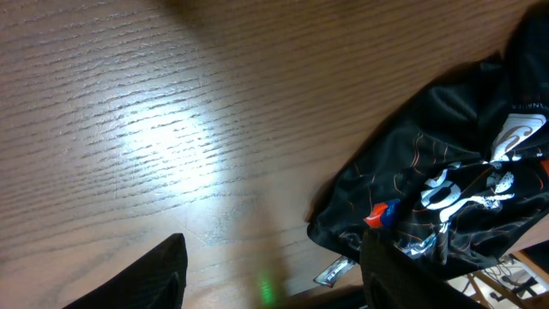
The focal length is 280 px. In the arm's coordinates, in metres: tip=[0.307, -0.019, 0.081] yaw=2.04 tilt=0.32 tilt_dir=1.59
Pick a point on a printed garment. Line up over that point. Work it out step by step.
Printed garment: at (443, 184)
Spot straight below the gripper: (229, 130)
Gap right in the image ≈ 0.176 m
Gap up in the image ≈ -0.069 m
Image right, in the arm's axes = (cos(yaw), sin(yaw)) = (cos(2.04), sin(2.04)) = (-0.452, 0.892)
Image up, in the arm's axes = (-sin(yaw), cos(yaw)) = (-0.892, -0.452)
Move = gap right * image right + gap up * image up = 0.176 * (-0.452, 0.892) + (-0.069) * (-0.892, -0.452) = (-0.018, 0.188) m
Goal = tip + move = (0.307, -0.019) + (-0.018, 0.188) = (0.289, 0.169) m
Length of the move = sqrt((-0.018)^2 + 0.188^2) = 0.189 m
Lined up to begin with (within 0.02 m)? 0.189 >= 0.02, so no
